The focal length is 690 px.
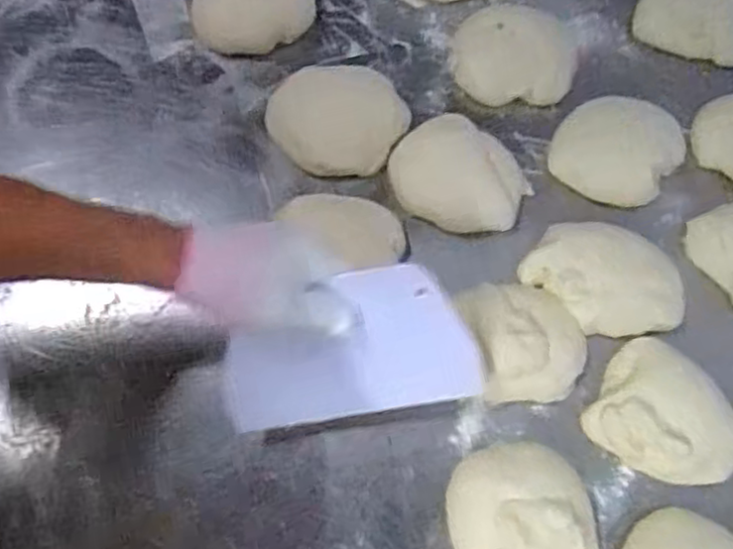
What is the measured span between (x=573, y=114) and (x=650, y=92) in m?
0.093

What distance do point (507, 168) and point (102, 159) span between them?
37.9cm

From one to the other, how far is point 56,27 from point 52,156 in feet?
0.463

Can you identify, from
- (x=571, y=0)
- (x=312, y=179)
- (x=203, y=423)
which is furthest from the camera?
(x=571, y=0)

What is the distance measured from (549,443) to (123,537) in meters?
0.355

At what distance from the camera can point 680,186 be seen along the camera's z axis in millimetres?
647

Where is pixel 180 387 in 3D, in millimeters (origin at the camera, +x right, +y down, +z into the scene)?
(-156, 95, 580)

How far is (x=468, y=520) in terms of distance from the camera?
0.533 meters

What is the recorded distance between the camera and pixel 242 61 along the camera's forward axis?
680mm

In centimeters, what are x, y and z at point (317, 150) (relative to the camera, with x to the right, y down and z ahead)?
(-4.5, -11.5, 63.5)

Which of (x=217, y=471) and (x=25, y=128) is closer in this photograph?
(x=217, y=471)

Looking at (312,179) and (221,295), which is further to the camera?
(312,179)

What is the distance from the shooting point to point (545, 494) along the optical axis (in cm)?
52.6

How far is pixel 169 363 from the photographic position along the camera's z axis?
587 millimetres

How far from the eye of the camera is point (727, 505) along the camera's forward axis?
1.858 ft

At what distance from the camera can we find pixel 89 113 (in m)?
0.670

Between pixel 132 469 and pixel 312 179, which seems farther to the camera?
pixel 312 179

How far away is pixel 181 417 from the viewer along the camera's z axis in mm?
575

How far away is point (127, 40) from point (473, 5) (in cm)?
34.9

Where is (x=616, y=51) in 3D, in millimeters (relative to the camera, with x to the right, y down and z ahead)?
(255, -228, 696)

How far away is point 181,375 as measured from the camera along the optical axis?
584 millimetres

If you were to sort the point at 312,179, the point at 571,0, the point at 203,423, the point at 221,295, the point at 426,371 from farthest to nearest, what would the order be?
the point at 571,0
the point at 312,179
the point at 203,423
the point at 426,371
the point at 221,295

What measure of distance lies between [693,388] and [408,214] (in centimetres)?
28.3
